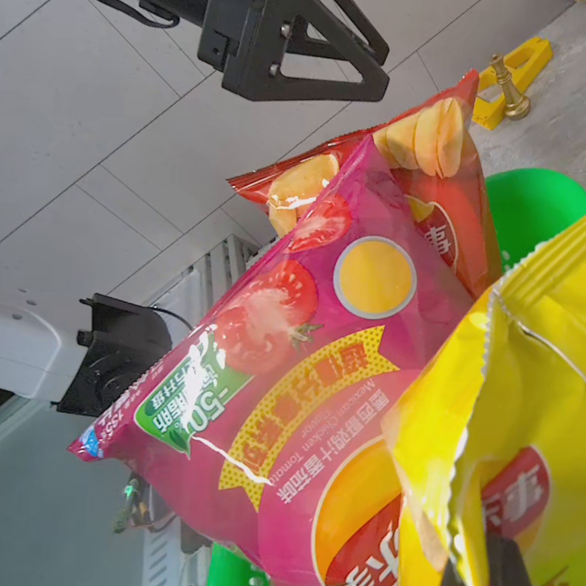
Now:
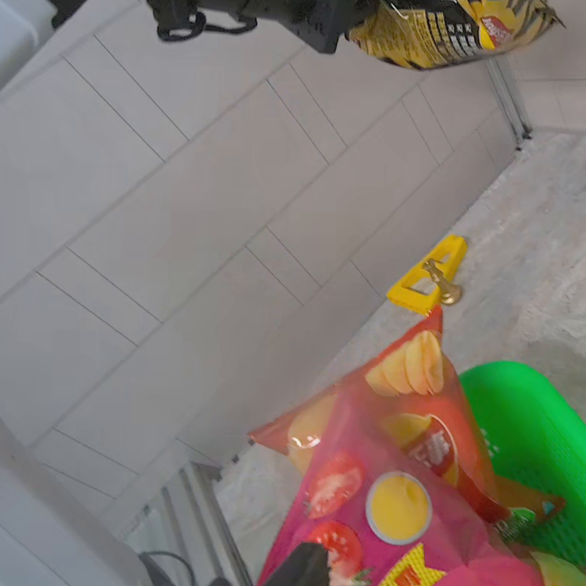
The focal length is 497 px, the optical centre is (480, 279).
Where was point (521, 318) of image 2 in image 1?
out of view
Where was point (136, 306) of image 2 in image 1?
[184, 50]
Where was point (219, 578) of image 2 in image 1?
hidden
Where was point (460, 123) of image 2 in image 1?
out of view
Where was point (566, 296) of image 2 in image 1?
out of view
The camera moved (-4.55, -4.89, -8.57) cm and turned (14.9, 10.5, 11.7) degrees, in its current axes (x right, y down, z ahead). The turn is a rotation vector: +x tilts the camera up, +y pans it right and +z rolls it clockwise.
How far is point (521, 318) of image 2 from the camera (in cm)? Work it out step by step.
In image 1: out of view, so can't triangulate
Estimated depth ≈ 60.5 cm
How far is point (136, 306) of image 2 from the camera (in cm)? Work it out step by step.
In image 1: (184, 50)
Lens distortion: small, but non-square pixels can throw off triangulation
Estimated depth ≈ 62.7 cm
